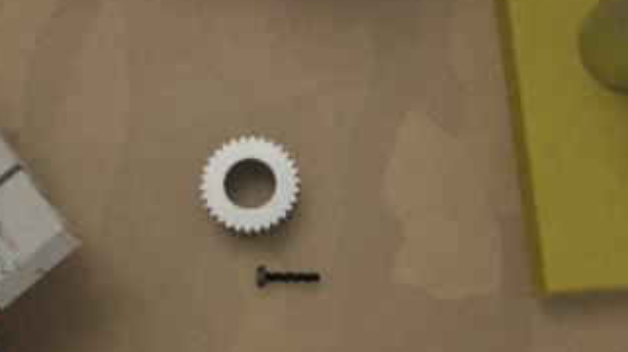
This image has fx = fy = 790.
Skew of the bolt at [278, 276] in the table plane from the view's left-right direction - 1 degree
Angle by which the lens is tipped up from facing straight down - 15 degrees
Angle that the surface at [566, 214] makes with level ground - 0 degrees
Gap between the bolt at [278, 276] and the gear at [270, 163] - 0.7 cm
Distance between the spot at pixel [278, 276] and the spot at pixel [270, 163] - 2.9 cm
